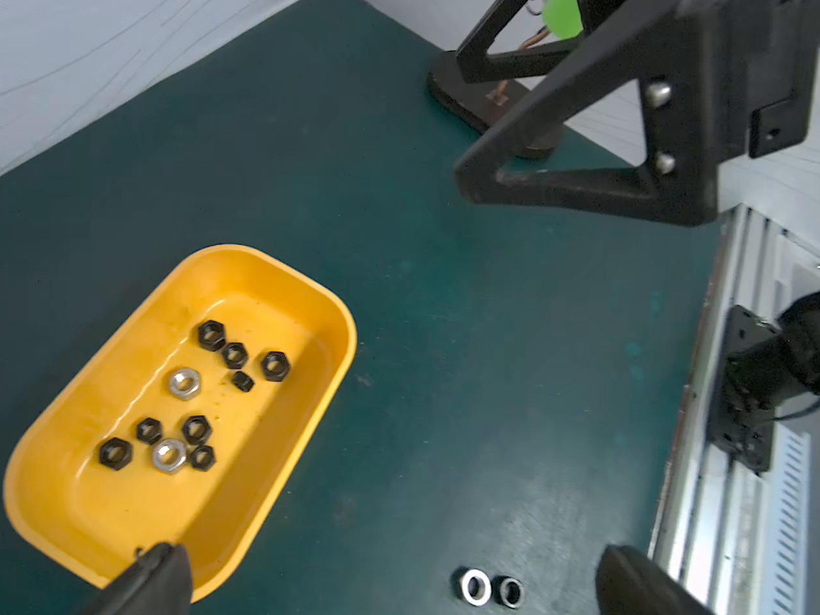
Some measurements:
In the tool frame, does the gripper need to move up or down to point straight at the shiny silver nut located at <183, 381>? down
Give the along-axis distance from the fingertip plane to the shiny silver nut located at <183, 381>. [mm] about 258 millimeters
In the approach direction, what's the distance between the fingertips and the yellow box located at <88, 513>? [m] about 0.170 meters
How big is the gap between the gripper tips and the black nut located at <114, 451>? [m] about 0.340 meters
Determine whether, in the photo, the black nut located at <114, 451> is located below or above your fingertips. above
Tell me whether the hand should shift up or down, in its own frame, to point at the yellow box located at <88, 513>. down
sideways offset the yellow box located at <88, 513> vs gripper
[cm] left by 23.0 centimeters
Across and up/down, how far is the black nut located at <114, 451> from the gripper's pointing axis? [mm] left by 224 millimeters, then down by 154 millimeters
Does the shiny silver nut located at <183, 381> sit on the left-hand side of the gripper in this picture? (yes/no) yes
